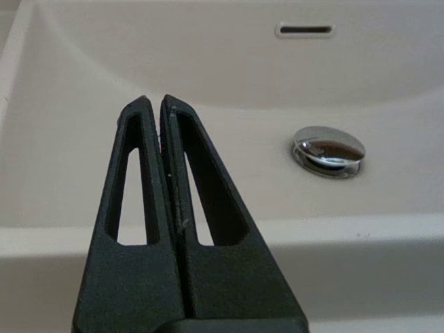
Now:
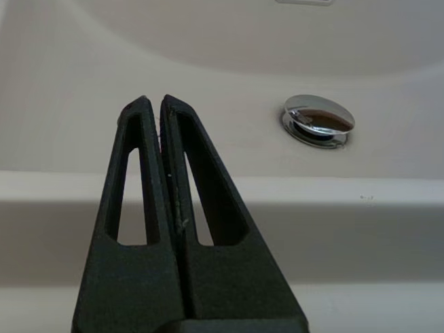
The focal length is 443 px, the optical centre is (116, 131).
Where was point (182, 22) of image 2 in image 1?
[188, 63]
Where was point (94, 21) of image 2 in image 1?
[103, 69]
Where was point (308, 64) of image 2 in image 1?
[316, 95]
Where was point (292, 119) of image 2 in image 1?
[303, 151]
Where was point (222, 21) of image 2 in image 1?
[227, 60]
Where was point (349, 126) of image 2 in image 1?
[361, 155]
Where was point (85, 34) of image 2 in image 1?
[95, 81]
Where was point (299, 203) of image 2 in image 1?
[294, 245]
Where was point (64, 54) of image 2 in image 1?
[76, 103]
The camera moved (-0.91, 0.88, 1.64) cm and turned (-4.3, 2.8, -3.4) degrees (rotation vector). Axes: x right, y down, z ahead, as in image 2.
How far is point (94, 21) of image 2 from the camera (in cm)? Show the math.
In image 1: (103, 69)
Lens distortion: small
Without the rotation = (103, 69) rotated by (4.3, -2.8, 3.4) degrees = (86, 33)
Shift in y = 33 - 21 = 12 px
Pixels from centre = 33 - 131 = -98 px
Depth = (focal length × move down - pixels from centre × move ahead) / shift = (443 × 0.88 - (-98) × 1.64) / 12 = (389.84 - (-160.72)) / 12 = 550.56 / 12 = 45.9 cm
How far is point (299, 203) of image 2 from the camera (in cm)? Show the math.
In image 1: (294, 245)
Lens distortion: small
Without the rotation = (294, 245) rotated by (4.3, -2.8, 3.4) degrees = (261, 218)
Shift in x = 261 - 299 = -38 px
Pixels from centre = 261 - 116 = 145 px
Depth = (focal length × move right - pixels from centre × move ahead) / shift = (443 × (-0.91) - 145 × 1.64) / (-38) = (-403.13 - 237.8) / (-38) = -640.93 / (-38) = 16.9 cm
